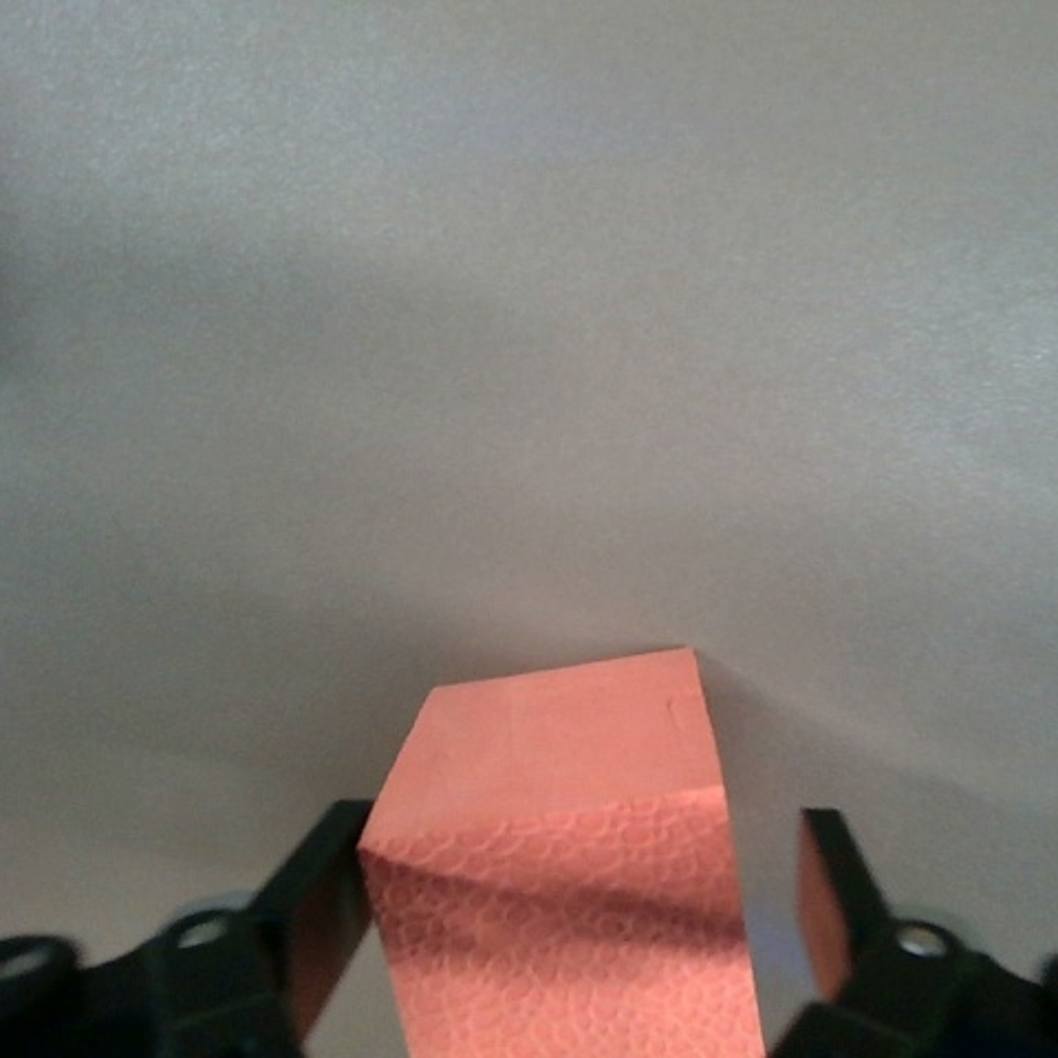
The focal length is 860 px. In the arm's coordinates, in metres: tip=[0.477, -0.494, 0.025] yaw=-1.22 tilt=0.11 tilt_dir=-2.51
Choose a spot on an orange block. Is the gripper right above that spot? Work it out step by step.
Orange block: at (558, 847)
Where the gripper would land: (588, 861)
Gap right in the picture ≈ -0.003 m
Gap up in the picture ≈ 0.022 m
Picture right, in the arm's axes = (cos(yaw), sin(yaw)) = (cos(-1.22), sin(-1.22)) = (0.344, -0.939)
Picture up, in the arm's axes = (-sin(yaw), cos(yaw)) = (0.939, 0.344)
Move = gap right · picture right + gap up · picture up = -0.003 · (0.344, -0.939) + 0.022 · (0.939, 0.344) = (0.020, 0.010) m
Target = tip + move = (0.477, -0.494) + (0.020, 0.010) = (0.497, -0.484) m
Length of the move = √(0.020² + 0.010²) = 0.022 m
Lined up (within 0.02 m)? 0.022 ≥ 0.02, so no
